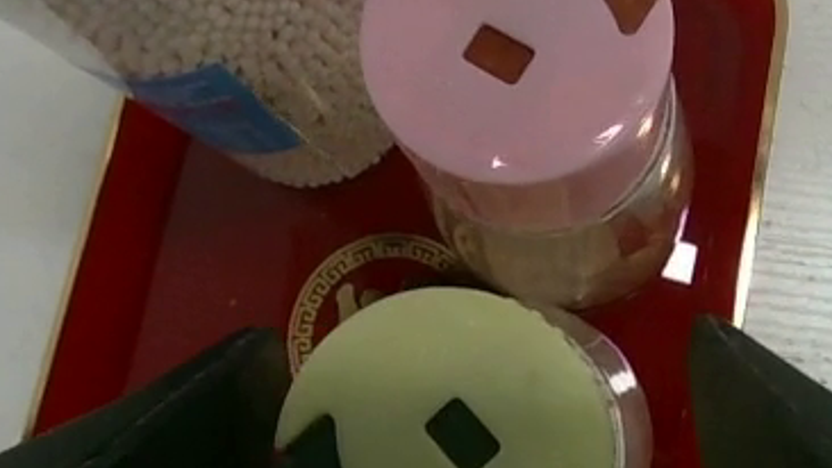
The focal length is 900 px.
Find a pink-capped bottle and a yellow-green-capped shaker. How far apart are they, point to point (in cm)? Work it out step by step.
Pink-capped bottle: at (514, 60), depth ≈ 12.7 cm
Yellow-green-capped shaker: at (460, 457), depth ≈ 11.8 cm
Gap across the image ≈ 5.4 cm
Depth gap = 12.7 - 11.8 = 0.9 cm
Straight-line distance = √(gap across the image² + depth gap²) = √(5.4² + 0.9²) = 5.5 cm
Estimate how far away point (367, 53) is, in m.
0.13
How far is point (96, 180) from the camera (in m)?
0.23
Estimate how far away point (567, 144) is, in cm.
12.4
